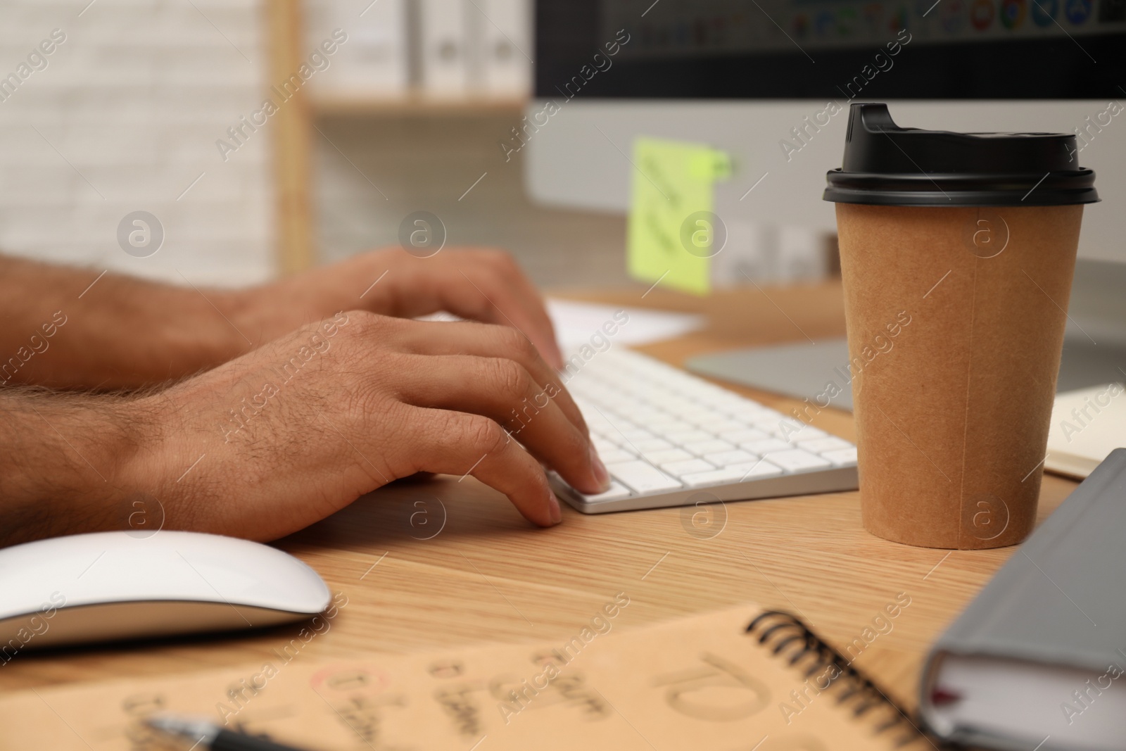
What's the spatial distance between the yellow-green sticky note @ <675, 213> and the black plastic lid @ <954, 165> (cm)? No need to be exact. Just the number.
34

Range to the yellow-green sticky note @ <675, 213> (cm)? No need to be exact. Just the number.
78

Tell me how far into the scene the takeaway coffee cup @ <953, 321> sits, measured from the camera. I need it in cm. No need to be exact. Just the number.
47

What's the as-the-crow-flies distance from point <209, 575> to the white keyboard @ <694, 440> (cm)? No need to be exact. Just the number.
21

Report the point-to-point distance between the takeaway coffee cup @ <953, 321> and point <108, 461>. I need it in cm. No need to be exact. Just the number.
27

